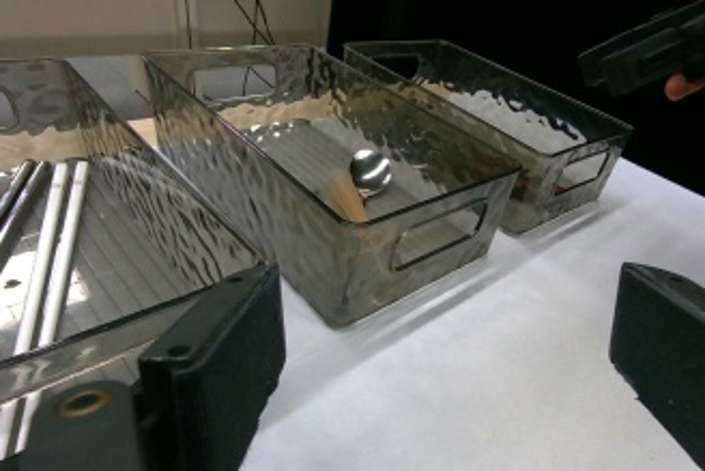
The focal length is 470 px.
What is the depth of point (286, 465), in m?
0.205
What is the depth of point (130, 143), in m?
0.265
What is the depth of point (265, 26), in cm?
137.4
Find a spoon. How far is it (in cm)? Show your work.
Pixel: (370, 166)
Endpoints: (361, 152), (381, 190)
Size in pixels = sqrt((381 - 361)^2 + (190 - 152)^2) = 43 px
Physical size: about 3.4 cm
Distance = focal length * physical size / size in pixels = 470 * 3.4 / 43 = 37.2 cm
